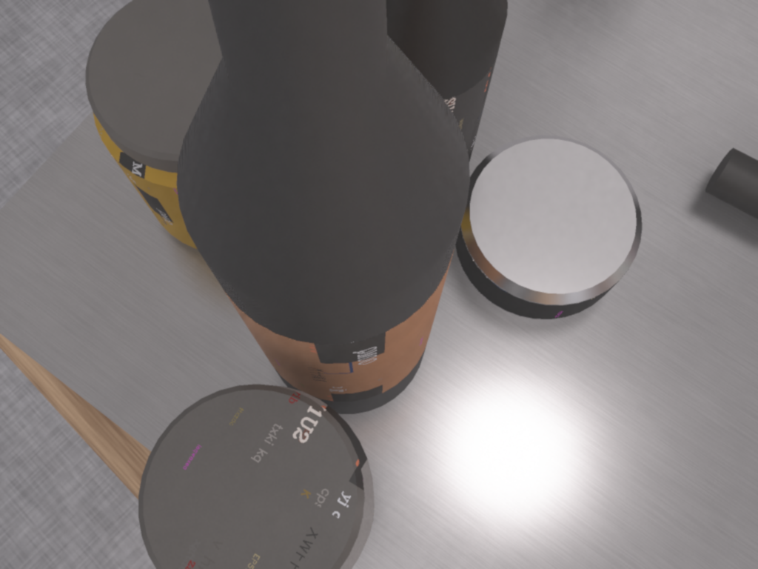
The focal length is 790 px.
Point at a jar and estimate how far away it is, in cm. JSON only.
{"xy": [256, 485], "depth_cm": 22.6}
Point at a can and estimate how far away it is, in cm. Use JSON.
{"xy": [548, 227], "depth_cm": 36.1}
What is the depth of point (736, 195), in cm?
38.4
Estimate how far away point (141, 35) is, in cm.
31.0
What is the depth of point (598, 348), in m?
0.380
